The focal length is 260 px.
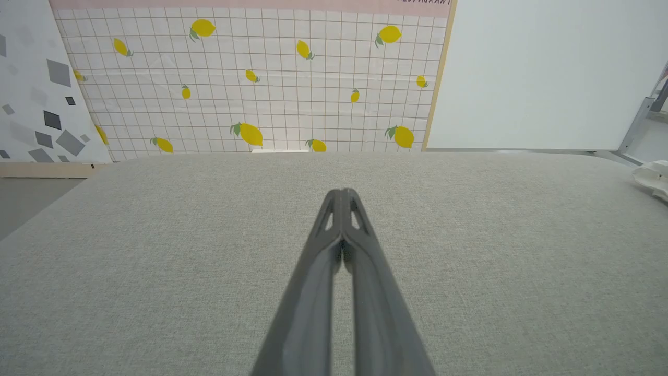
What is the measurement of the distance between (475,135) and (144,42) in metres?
1.374

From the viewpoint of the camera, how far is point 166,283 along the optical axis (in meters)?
0.234

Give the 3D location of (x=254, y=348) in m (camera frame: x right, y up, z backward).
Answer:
(-0.061, -0.131, -0.192)

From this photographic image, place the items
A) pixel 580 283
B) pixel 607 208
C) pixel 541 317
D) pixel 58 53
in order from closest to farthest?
1. pixel 541 317
2. pixel 580 283
3. pixel 607 208
4. pixel 58 53

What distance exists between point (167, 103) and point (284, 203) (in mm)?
846

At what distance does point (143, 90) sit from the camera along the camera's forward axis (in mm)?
885

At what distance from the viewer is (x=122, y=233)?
29.0cm

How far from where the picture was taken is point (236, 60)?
0.849 metres

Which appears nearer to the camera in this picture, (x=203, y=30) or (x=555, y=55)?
(x=203, y=30)

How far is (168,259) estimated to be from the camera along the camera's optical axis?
0.845ft

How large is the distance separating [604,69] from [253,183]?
1583 mm

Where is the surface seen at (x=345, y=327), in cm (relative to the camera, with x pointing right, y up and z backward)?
(1.0, -12.0, -20.2)

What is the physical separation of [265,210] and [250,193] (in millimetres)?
49

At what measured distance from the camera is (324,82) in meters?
0.899

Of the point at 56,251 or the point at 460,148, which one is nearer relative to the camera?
the point at 56,251

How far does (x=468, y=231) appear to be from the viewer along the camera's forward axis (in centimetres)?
29.4

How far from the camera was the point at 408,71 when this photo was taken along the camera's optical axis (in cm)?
89.1

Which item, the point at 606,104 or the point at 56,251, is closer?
the point at 56,251

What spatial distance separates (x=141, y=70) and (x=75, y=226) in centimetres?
77.5

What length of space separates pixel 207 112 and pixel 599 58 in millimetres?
1655

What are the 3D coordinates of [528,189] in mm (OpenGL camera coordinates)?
(295, -16, -379)

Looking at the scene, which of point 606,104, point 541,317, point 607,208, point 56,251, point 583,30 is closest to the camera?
point 541,317

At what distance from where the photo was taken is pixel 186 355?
18.5 cm
